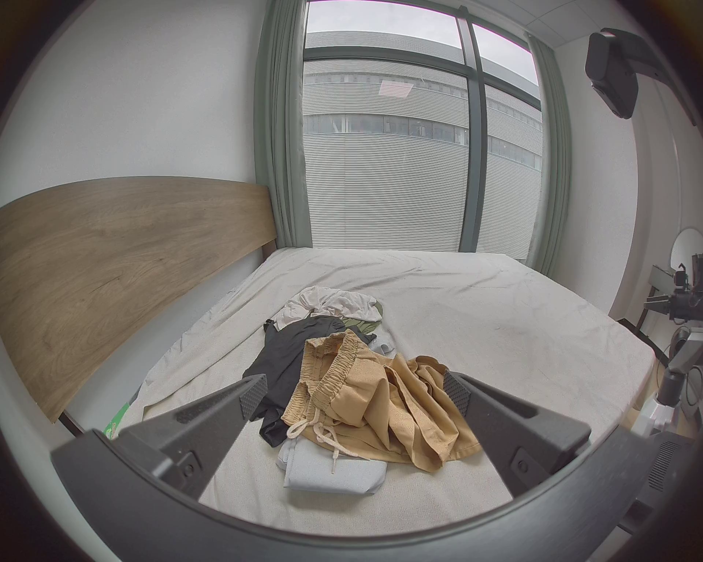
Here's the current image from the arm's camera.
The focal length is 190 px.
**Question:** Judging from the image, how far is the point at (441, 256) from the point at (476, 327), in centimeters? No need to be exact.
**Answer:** about 84 centimeters

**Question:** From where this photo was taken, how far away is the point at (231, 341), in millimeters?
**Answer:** about 466 millimeters

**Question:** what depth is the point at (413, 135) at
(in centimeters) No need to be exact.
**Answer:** about 120 centimeters

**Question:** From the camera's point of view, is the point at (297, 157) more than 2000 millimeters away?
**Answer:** no

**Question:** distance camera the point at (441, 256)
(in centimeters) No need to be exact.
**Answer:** about 128 centimeters

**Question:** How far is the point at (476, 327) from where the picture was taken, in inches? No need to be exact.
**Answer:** about 21 inches

